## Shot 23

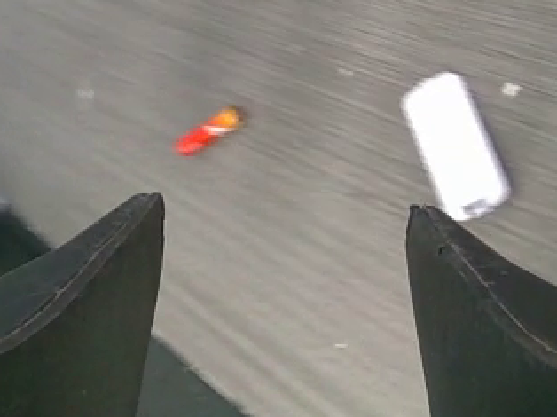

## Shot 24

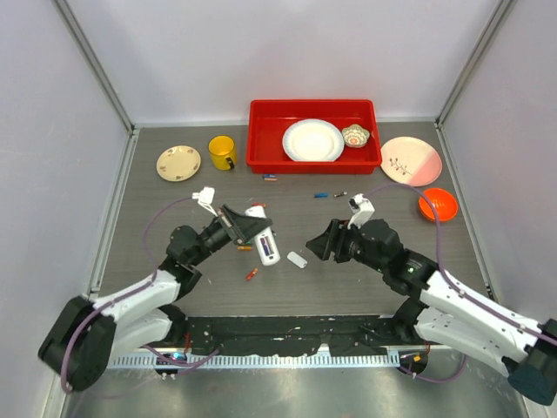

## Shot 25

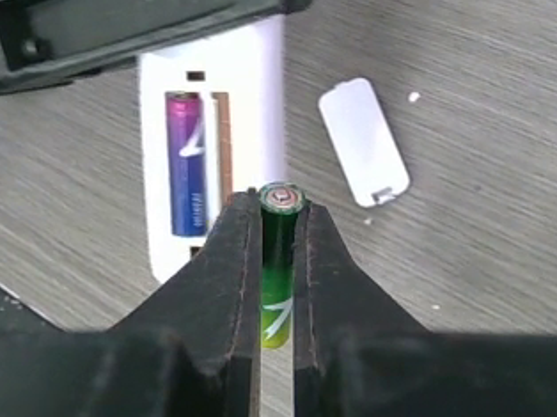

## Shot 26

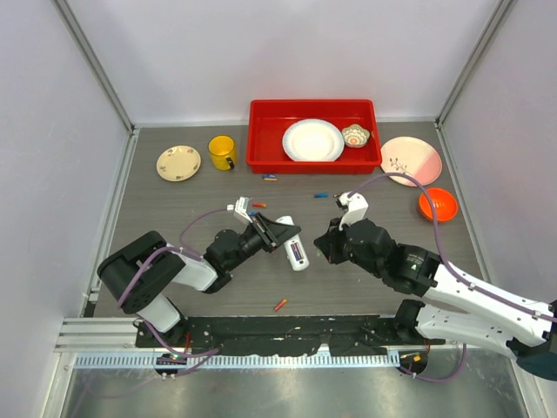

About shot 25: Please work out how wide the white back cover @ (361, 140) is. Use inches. ~1.1 inches.
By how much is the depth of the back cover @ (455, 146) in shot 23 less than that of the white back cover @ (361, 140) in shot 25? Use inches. 1.8 inches.
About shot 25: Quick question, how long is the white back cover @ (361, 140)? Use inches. ~2.4 inches.
